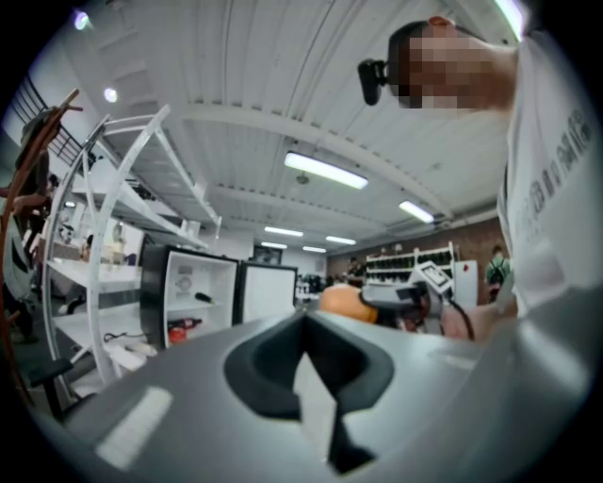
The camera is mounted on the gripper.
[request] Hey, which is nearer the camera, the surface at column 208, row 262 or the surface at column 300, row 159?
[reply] The surface at column 208, row 262.
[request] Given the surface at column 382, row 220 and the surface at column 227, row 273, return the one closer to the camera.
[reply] The surface at column 227, row 273.
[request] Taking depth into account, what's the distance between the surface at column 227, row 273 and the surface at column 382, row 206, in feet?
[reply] 11.4 feet.
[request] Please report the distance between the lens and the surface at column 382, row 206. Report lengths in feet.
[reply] 10.2 feet.
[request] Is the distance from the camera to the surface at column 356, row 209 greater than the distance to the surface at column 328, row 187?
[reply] Yes.
